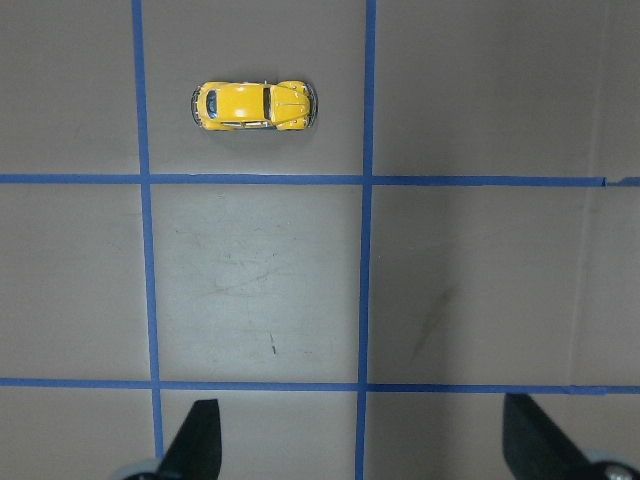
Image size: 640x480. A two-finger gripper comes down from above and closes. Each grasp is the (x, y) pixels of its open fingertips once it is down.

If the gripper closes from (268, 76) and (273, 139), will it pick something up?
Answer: Yes

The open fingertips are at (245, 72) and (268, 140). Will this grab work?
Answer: Yes

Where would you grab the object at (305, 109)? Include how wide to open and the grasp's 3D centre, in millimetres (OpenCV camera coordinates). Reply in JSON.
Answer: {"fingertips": [[250, 76], [253, 139]], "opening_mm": 63, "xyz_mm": [-73, -138, 479]}

